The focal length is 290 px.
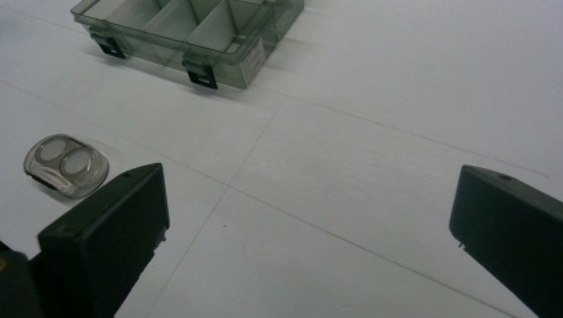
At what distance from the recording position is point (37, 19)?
1.183ft

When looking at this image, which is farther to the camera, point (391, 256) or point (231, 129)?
point (231, 129)

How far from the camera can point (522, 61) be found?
9.29 inches

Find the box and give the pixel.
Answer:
(193, 33)

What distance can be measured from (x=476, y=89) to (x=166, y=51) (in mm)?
261

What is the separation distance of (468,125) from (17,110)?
0.402 meters

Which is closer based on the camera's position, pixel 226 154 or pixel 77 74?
pixel 226 154

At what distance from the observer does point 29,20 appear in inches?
14.20

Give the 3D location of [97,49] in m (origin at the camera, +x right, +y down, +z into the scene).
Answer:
(-0.201, -0.119, 0.313)

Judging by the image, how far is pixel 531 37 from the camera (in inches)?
9.76

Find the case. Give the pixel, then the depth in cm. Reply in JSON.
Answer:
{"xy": [64, 163], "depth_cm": 21.7}

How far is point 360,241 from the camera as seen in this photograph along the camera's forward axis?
0.180m

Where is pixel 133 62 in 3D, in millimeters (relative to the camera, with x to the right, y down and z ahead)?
(-151, -98, 294)

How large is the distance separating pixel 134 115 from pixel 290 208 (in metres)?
0.166

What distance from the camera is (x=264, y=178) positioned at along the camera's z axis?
0.689 feet

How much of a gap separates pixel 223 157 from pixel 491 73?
0.227m

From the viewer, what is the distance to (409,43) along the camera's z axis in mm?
261

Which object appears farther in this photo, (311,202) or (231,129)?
(231,129)

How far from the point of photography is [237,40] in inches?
11.31
